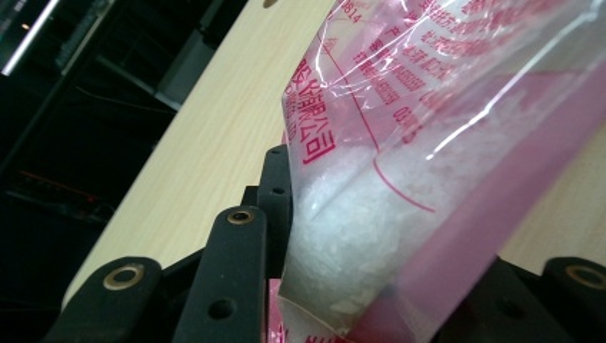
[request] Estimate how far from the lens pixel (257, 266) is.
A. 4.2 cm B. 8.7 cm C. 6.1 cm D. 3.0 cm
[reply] C
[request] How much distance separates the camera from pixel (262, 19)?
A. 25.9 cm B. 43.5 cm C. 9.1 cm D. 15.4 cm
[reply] B
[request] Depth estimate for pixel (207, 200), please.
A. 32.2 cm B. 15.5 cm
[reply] A
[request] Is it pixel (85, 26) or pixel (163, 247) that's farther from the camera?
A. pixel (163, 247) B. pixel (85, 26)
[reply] B
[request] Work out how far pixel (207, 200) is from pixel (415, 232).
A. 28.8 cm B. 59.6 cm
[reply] A
